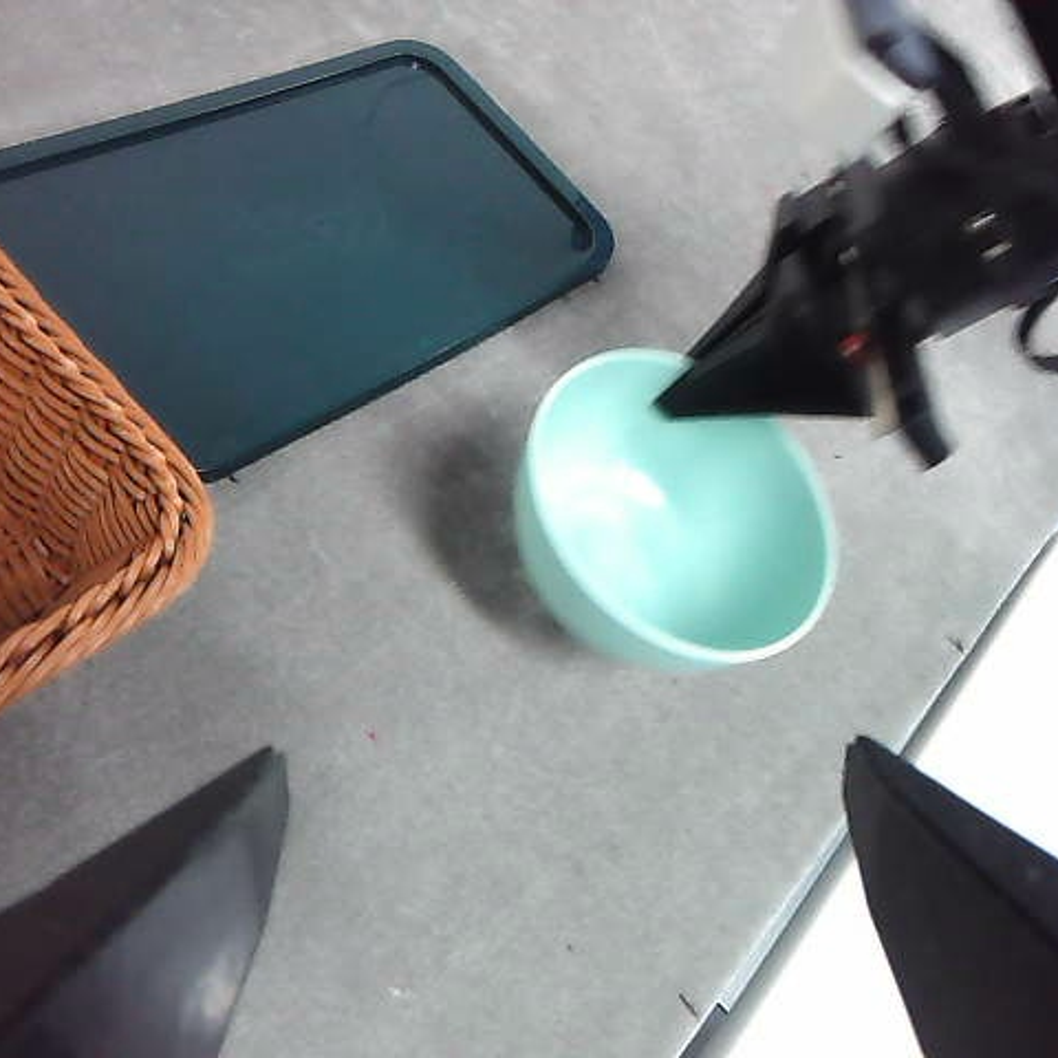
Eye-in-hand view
Width across the bowl at <673, 516>, please. Give it in centimetres. Answer in a sentence. The width across the bowl at <673, 516> works out to 12.0 centimetres.
depth check: the basket at <47, 508> vs the bowl at <673, 516>, which is farther
Answer in a sentence. Out of the basket at <47, 508> and the bowl at <673, 516>, the one further from the camera is the bowl.
